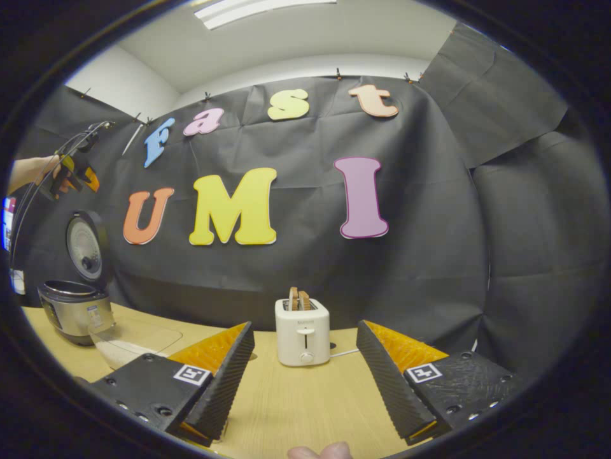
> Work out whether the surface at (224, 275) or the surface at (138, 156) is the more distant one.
From the camera's viewpoint, the farther of the surface at (224, 275) and the surface at (138, 156) is the surface at (138, 156).
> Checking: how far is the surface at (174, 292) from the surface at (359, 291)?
The direct distance between the surface at (174, 292) and the surface at (359, 291) works out to 26.1 in.
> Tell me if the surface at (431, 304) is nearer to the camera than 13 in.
No
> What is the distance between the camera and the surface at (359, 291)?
The range from the camera to the surface at (359, 291) is 23.0 in.
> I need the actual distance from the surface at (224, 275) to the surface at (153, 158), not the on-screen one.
The segment joining the surface at (224, 275) and the surface at (153, 158) has a length of 31.0 in.
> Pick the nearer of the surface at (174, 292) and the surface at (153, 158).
In this photo, of the surface at (174, 292) and the surface at (153, 158), the one closer to the camera is the surface at (174, 292).
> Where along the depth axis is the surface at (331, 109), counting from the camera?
By my estimate, the surface at (331, 109) is 27.0 in from the camera.
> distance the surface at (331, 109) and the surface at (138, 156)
The surface at (138, 156) lies at a distance from the surface at (331, 109) of about 40.1 in.
